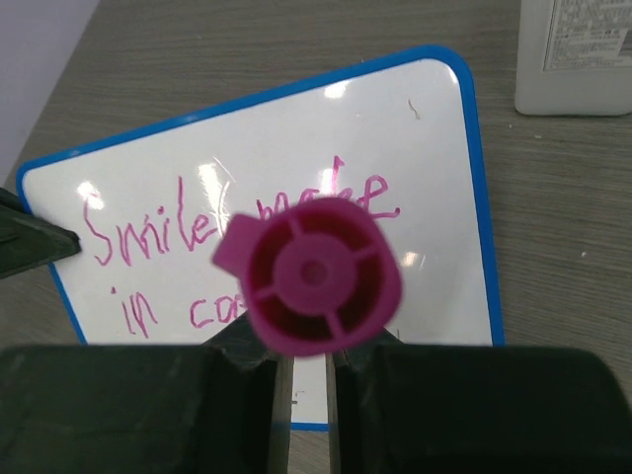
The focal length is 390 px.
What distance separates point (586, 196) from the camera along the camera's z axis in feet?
0.84

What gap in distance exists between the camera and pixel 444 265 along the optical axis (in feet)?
0.64

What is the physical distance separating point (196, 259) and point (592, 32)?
257 mm

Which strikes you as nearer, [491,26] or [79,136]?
[491,26]

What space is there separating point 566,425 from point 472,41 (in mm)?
362

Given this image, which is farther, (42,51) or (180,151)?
(42,51)

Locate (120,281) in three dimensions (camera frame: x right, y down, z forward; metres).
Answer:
(-0.135, 0.031, 0.265)

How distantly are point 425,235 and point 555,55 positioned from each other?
0.458ft

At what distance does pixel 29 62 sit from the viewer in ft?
1.98

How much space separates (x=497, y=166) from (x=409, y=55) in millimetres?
149

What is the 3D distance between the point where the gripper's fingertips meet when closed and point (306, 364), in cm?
11.1

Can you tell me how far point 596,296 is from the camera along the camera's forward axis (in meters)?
0.24

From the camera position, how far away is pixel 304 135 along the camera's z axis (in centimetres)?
19.5

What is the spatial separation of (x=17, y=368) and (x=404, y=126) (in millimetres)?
174

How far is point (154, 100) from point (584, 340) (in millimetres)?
501

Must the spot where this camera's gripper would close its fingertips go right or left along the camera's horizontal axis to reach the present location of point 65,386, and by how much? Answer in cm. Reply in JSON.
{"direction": "left", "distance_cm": 1.8}

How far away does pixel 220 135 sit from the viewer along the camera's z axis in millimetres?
210

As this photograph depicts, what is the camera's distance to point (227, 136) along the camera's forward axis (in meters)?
0.21

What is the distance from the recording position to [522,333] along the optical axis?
247 mm

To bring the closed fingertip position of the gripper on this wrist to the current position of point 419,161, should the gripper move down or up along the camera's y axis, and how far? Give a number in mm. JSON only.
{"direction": "up", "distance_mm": 54}

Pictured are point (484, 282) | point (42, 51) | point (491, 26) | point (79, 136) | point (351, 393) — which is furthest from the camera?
point (42, 51)

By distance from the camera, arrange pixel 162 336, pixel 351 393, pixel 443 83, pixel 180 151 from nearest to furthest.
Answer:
pixel 351 393 < pixel 443 83 < pixel 180 151 < pixel 162 336

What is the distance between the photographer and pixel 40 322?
44.1 cm

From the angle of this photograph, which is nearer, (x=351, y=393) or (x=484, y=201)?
(x=351, y=393)

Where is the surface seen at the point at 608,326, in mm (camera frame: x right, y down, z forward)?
(175, 54, 230)

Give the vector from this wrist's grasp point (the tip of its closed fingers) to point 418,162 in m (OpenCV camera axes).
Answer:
(0.051, -0.053, 0.035)

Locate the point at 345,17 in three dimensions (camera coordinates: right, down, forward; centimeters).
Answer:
(2.8, -22.4, 39.2)
